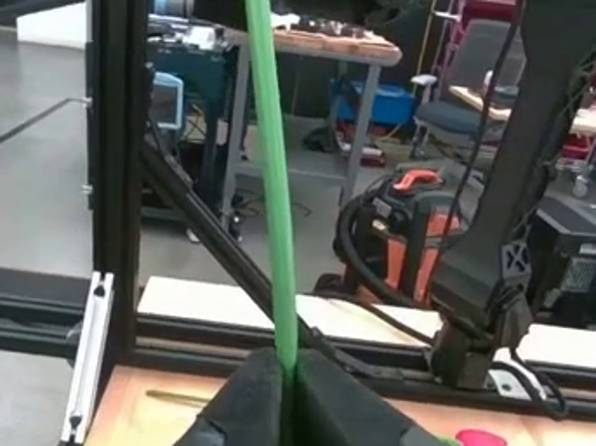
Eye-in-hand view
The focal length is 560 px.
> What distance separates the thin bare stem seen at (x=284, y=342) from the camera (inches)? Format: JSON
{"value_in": 4.1}
